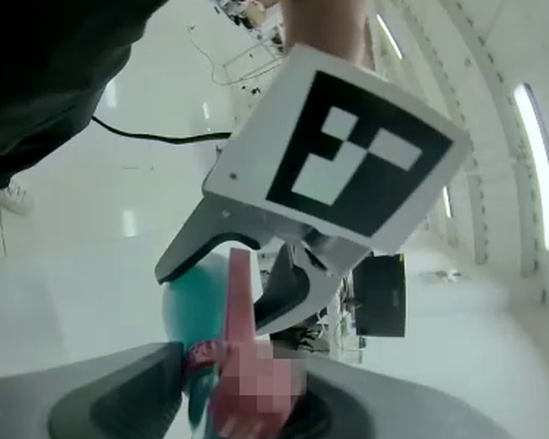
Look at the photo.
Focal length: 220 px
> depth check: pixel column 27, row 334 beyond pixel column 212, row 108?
no
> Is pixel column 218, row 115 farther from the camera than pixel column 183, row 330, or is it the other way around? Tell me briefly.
I think pixel column 218, row 115.
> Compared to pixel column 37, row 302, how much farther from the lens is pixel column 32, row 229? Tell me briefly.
416 millimeters more distance.
